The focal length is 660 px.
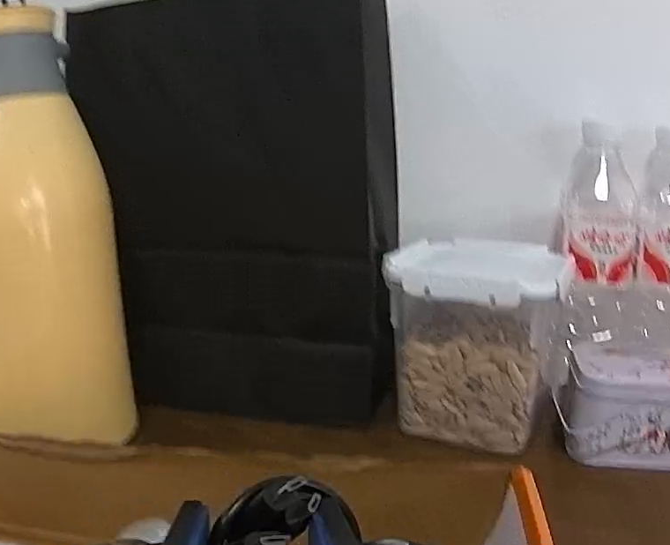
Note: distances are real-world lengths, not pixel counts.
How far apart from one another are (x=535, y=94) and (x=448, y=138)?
0.266 feet

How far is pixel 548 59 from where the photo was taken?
48.9cm

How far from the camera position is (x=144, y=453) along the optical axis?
29.7 centimetres

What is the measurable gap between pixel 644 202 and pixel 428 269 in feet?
0.640

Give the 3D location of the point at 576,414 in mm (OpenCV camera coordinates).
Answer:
(165, 91, 415)

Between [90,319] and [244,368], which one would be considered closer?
[90,319]

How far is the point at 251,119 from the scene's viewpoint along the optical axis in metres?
0.448

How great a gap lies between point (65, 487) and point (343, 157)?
0.266 m

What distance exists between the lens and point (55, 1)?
572 mm

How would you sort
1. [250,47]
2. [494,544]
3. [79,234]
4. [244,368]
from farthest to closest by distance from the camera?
1. [244,368]
2. [250,47]
3. [79,234]
4. [494,544]

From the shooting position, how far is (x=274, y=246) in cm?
46.2

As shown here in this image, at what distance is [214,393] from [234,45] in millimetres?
261

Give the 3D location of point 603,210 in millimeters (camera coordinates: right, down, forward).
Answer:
(204, -51, 469)

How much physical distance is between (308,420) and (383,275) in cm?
12.1

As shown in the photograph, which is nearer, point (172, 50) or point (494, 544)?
point (494, 544)

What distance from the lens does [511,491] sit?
0.893ft

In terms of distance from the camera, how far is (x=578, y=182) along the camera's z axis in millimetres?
488

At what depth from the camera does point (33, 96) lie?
1.221 ft

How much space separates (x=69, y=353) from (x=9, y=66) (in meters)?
0.190

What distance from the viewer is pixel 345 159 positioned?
0.429 m

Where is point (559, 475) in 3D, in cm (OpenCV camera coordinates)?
(15.0, 12.8, 39.8)

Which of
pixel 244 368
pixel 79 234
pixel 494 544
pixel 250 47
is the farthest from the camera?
pixel 244 368

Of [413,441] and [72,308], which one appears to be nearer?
[72,308]
